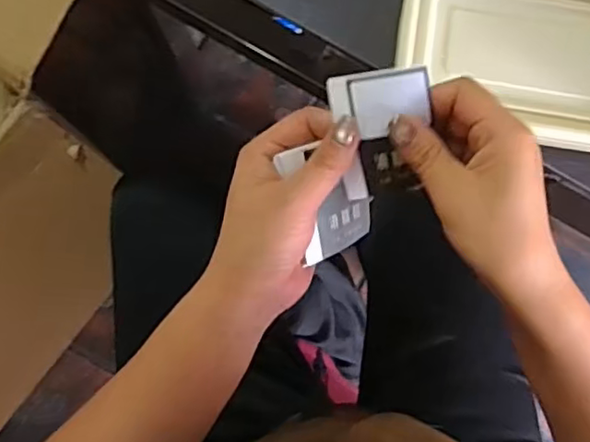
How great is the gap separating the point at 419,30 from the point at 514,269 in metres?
0.20

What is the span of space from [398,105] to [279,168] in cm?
7.2

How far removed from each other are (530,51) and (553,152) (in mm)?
77

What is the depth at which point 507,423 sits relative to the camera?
1.564 feet

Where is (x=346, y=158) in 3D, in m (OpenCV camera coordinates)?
(0.028, -0.033, 0.321)

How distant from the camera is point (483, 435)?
19.23 inches

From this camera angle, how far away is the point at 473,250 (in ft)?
1.01

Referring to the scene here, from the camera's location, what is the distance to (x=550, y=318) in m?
0.31

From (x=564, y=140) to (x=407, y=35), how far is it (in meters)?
0.14

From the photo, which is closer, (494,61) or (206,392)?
(206,392)

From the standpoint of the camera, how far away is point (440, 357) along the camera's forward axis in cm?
50.5

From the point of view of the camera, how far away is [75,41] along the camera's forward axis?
958mm

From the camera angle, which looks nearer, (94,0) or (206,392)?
(206,392)

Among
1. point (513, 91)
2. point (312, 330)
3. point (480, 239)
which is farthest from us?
point (312, 330)

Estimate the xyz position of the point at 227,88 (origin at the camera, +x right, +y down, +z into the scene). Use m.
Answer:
(-0.106, -0.213, 1.005)

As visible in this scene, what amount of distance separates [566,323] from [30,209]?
1.940 ft

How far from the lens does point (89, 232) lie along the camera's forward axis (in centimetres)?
76.2

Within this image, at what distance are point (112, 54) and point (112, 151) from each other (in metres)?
0.15

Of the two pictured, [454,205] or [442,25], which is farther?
[442,25]

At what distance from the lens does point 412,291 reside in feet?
1.70

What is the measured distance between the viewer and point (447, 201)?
1.014 ft

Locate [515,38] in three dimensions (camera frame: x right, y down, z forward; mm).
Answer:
(163, -134, 437)

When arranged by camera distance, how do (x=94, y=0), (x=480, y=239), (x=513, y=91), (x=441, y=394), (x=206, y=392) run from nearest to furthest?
1. (x=480, y=239)
2. (x=206, y=392)
3. (x=513, y=91)
4. (x=441, y=394)
5. (x=94, y=0)
